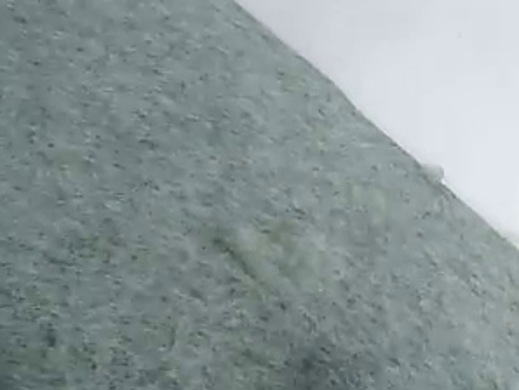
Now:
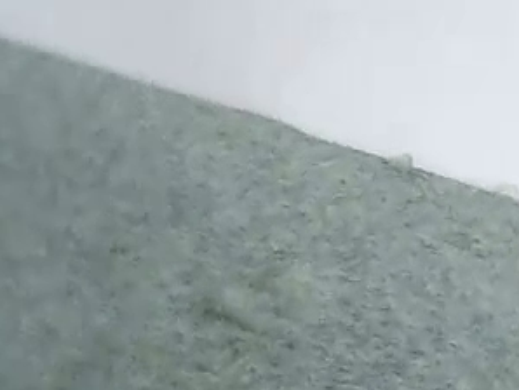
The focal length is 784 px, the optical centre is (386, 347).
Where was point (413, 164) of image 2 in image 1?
[442, 179]
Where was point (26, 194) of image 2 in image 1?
[78, 49]
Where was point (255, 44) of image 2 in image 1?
[342, 3]
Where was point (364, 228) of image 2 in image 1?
[382, 222]
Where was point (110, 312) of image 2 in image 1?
[125, 202]
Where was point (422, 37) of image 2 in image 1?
[500, 69]
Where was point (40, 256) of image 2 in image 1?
[73, 117]
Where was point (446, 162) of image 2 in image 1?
[470, 192]
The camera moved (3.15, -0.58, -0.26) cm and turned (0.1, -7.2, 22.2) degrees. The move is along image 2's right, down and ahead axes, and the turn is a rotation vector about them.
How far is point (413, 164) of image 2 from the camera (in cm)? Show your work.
In image 1: (442, 179)
Lens distortion: small
Without the rotation = (442, 179) rotated by (-0.1, 7.2, -22.2) degrees = (471, 151)
Shift in x = 471 - 413 = 58 px
Pixels from centre = 471 - 386 = 85 px
Depth = (focal length · move right - pixels from centre · move ahead) / shift = (784 · 3.15 - 85 · (-0.26)) / 58 = (2469.6 - (-22.1)) / 58 = 2491.7 / 58 = 43.0 cm
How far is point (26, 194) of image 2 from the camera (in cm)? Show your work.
In image 1: (78, 49)
Lens distortion: small
Without the rotation = (78, 49) rotated by (-0.1, 7.2, -22.2) degrees = (101, 178)
Shift in x = 101 - 26 = 75 px
Pixels from centre = 101 - 386 = -285 px
Depth = (focal length · move right - pixels from centre · move ahead) / shift = (784 · 3.15 - (-285) · (-0.26)) / 75 = (2469.6 - 74.1) / 75 = 2395.5 / 75 = 31.9 cm
